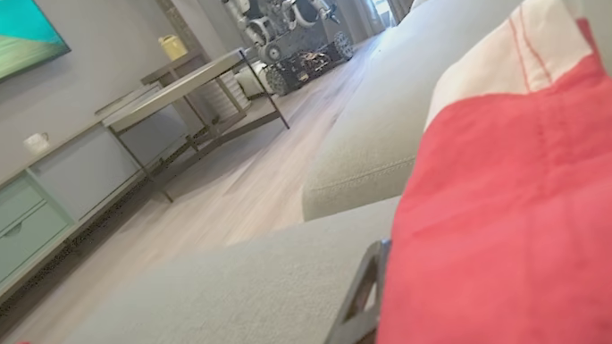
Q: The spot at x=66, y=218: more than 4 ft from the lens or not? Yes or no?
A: yes
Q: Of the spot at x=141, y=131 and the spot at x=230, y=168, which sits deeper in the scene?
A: the spot at x=141, y=131
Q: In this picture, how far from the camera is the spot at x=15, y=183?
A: approx. 7 ft
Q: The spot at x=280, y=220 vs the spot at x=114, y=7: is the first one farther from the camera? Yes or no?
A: no
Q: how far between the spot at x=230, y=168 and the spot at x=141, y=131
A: approx. 2 ft
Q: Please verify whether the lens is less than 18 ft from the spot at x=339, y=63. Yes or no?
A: yes
